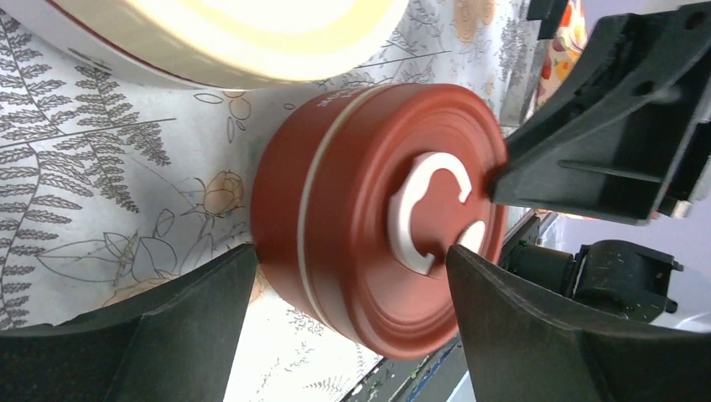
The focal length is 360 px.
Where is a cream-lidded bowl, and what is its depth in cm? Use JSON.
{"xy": [189, 43], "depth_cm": 6.5}
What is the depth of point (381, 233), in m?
0.125
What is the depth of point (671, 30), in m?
0.163
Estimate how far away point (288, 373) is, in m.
0.190
